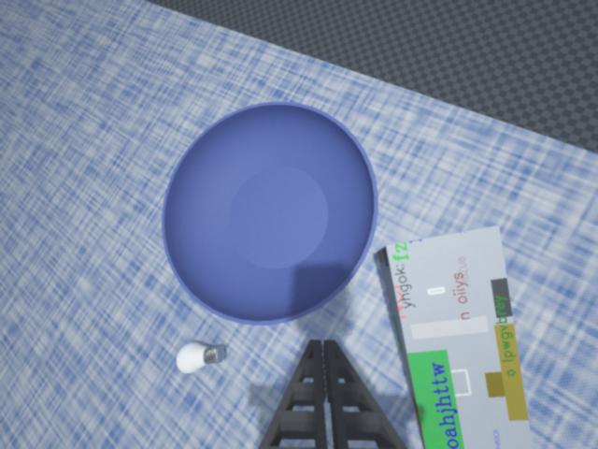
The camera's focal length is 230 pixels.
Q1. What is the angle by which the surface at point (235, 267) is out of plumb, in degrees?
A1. 59

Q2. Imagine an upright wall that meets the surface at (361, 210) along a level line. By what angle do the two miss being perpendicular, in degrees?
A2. 51

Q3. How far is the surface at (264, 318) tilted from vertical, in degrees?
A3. 13

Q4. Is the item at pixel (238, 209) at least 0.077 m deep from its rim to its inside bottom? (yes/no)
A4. No

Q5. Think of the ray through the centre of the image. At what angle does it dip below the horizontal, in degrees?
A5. 73

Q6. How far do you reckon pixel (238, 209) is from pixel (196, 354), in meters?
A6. 0.119

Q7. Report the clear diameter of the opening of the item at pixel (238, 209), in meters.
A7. 0.154

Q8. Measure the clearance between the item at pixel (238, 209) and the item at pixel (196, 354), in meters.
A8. 0.037

